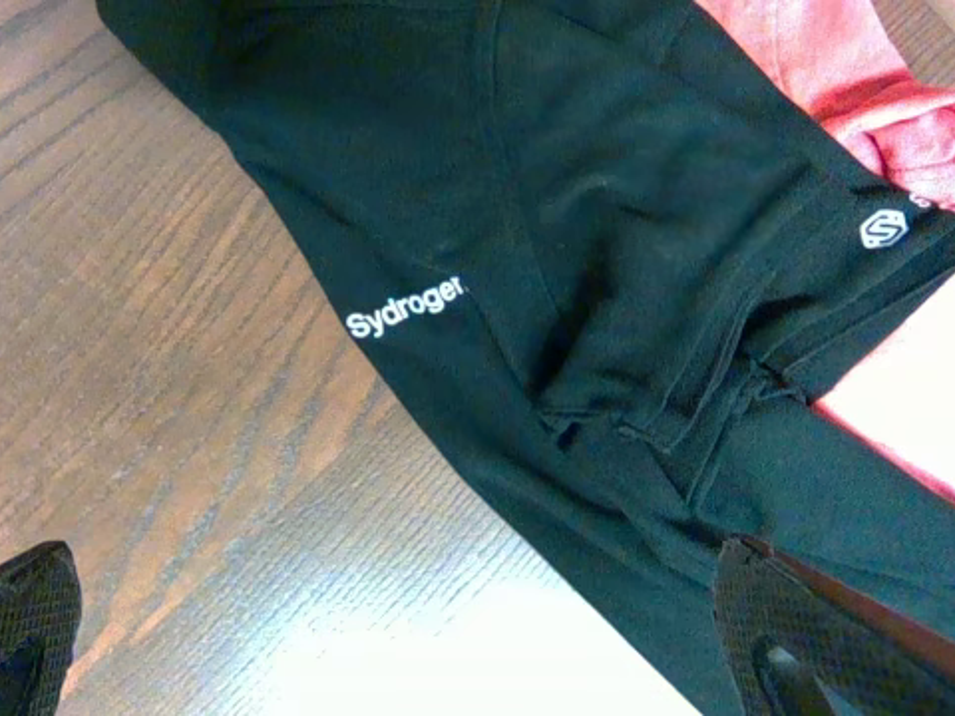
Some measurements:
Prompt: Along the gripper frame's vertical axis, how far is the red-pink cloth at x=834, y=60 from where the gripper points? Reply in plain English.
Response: Move 73 mm up.

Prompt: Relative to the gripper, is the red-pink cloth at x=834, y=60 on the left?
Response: no

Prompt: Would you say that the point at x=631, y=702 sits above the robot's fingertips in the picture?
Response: No.

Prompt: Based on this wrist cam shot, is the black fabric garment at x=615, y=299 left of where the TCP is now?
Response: no

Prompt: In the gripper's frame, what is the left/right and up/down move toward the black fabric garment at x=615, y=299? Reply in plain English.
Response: It's 100 mm right and 26 mm down in the gripper's frame.

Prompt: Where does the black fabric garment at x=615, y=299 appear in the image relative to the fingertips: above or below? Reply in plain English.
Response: In the image, the black fabric garment at x=615, y=299 is above the fingertips.

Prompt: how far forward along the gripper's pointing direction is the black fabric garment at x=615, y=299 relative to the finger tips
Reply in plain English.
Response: Roughly 203 mm.

